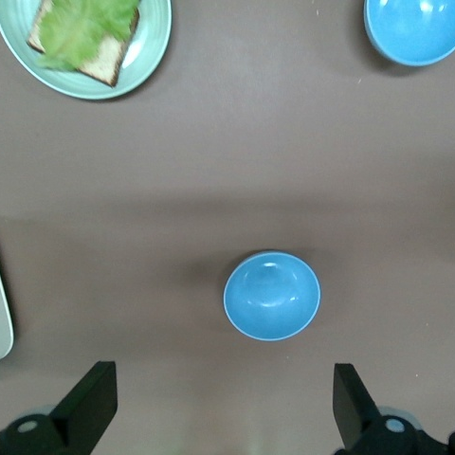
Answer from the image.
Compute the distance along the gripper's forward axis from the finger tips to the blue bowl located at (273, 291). 38.4 cm
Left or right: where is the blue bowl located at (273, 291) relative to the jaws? Right
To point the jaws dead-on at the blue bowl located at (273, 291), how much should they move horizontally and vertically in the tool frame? Right: 4.4 cm, down: 6.2 cm
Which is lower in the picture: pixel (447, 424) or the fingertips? Pixel (447, 424)
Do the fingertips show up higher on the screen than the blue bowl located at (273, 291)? No
